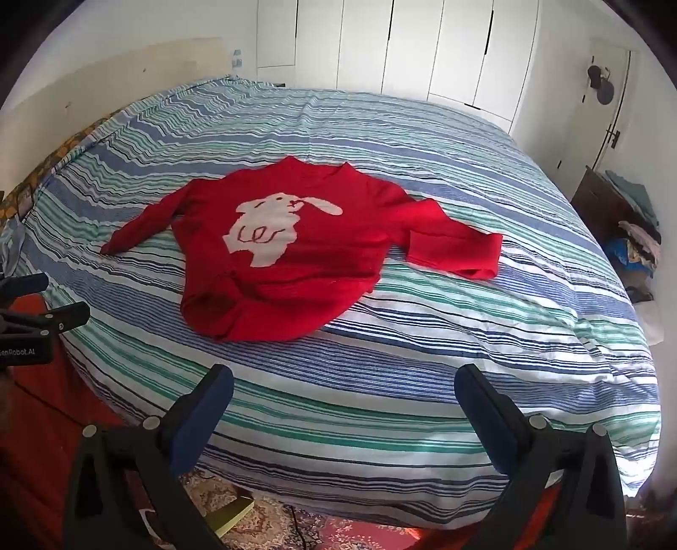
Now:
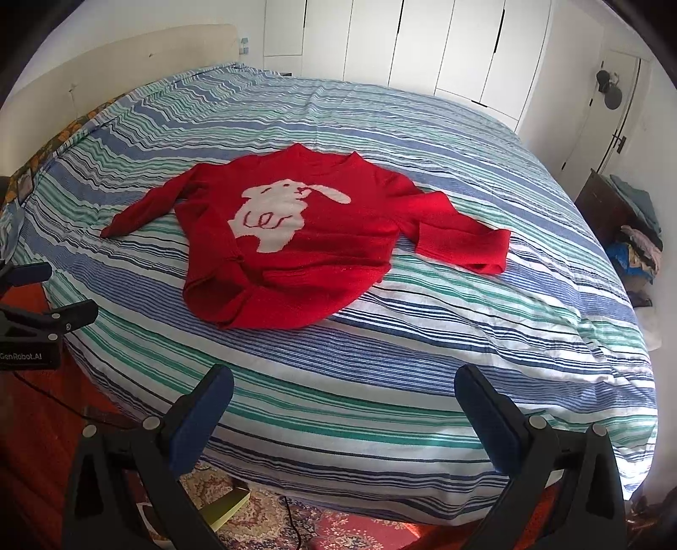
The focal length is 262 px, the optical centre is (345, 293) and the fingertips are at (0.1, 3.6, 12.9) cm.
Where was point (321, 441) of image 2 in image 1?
[313, 448]
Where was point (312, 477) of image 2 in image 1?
[306, 483]
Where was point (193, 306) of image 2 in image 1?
[190, 320]
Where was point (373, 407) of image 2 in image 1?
[363, 414]
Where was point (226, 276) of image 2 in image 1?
[221, 290]
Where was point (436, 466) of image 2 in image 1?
[426, 471]
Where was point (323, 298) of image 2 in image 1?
[315, 310]
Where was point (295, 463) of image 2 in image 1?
[289, 470]
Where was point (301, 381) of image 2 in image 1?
[294, 391]
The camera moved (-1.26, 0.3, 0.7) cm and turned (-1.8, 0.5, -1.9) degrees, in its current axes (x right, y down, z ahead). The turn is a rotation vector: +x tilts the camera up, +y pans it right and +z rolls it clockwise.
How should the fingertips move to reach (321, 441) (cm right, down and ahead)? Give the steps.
Match in image 1: (313, 448)
Lens distortion: too large to triangulate
Depth ≈ 18.1 cm
Right of the camera ≈ -1.9 cm
Down from the camera ≈ 11.6 cm
From the fingertips = (right, down, depth) - fingertips = (-1.9, 11.6, 18.1) - (0.1, 3.6, 12.9) = (-2.0, 8.0, 5.2) cm
Between the fingers? no
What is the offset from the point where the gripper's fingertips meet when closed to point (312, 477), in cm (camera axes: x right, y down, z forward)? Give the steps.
Match in image 1: (306, 483)
Lens distortion: too large to triangulate
Depth ≈ 17.0 cm
Right of the camera ≈ -2.7 cm
Down from the camera ≈ 14.7 cm
From the fingertips = (right, down, depth) - fingertips = (-2.7, 14.7, 17.0) - (0.1, 3.6, 12.9) = (-2.8, 11.1, 4.1) cm
Between the fingers? no
